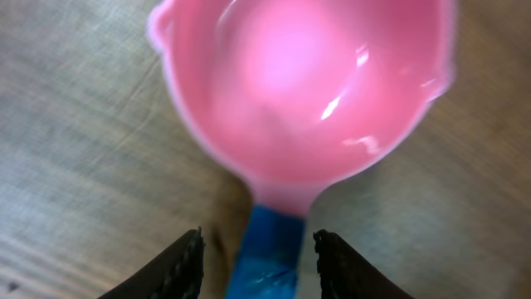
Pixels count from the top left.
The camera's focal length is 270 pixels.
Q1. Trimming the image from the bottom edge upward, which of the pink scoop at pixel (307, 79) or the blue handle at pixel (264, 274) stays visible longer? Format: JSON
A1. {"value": "the pink scoop"}

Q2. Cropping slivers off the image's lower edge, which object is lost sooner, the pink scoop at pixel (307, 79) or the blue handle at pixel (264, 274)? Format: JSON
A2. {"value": "the blue handle"}

